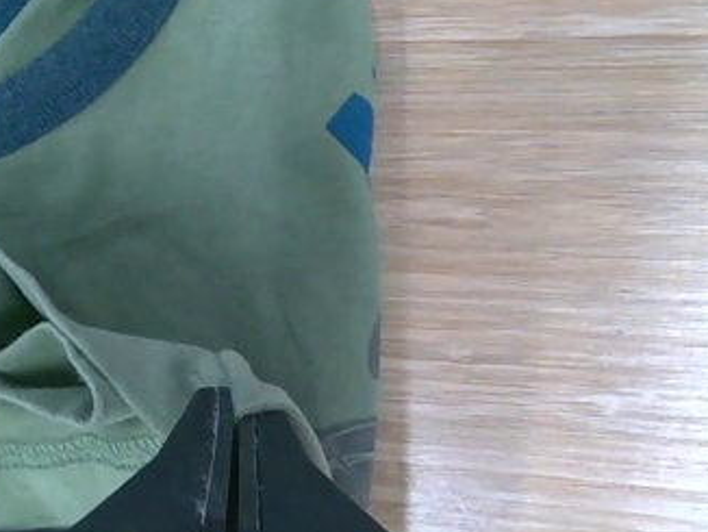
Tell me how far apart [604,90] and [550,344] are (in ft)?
0.201

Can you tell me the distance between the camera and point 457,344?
21.9cm

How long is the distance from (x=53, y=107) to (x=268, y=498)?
14.8 cm

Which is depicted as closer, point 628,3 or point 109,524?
point 109,524

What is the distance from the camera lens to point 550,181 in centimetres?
21.0

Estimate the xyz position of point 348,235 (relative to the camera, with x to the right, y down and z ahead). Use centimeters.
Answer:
(-0.2, -0.7, 20.7)

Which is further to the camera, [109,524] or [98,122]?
[98,122]

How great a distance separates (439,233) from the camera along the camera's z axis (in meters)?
0.215

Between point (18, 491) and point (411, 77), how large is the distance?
0.140 metres

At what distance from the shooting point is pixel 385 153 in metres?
0.214

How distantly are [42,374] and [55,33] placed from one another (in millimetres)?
84

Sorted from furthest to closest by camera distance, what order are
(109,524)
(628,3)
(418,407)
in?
(418,407) → (628,3) → (109,524)

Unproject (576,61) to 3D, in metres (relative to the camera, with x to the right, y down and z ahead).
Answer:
(0.051, -0.047, 0.205)

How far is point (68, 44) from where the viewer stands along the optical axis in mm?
202

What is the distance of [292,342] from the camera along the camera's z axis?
21.3cm

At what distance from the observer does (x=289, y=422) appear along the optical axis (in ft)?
0.397

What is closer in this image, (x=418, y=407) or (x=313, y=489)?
(x=313, y=489)

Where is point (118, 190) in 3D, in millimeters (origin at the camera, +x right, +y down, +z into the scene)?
(-60, -19, 213)

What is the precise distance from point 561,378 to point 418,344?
0.036 m

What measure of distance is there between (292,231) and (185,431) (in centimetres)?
10.0

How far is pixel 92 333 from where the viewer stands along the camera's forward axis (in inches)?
6.85

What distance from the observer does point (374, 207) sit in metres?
0.211

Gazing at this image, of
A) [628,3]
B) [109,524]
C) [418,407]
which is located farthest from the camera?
[418,407]
